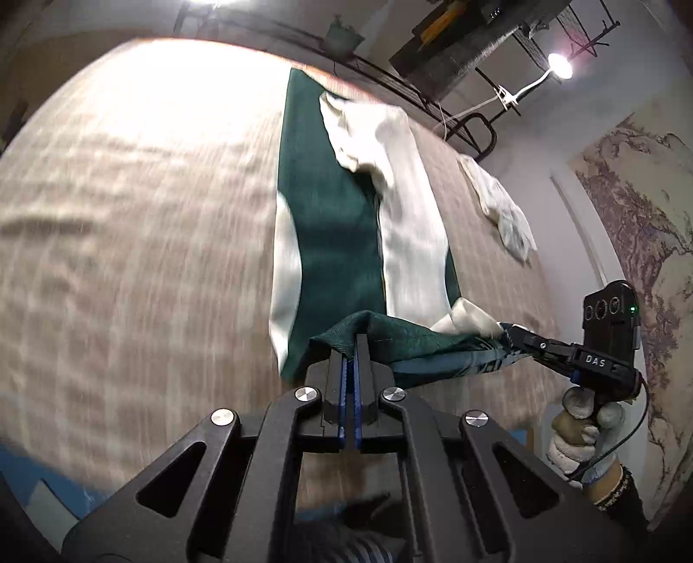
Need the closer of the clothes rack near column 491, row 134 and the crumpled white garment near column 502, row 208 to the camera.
the crumpled white garment
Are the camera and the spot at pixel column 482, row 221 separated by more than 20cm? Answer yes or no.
yes
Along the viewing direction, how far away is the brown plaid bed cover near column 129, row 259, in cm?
14.8cm
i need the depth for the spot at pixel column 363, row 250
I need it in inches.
10.1in
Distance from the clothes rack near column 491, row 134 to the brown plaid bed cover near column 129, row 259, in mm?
1405mm
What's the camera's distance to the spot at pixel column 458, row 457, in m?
0.061m
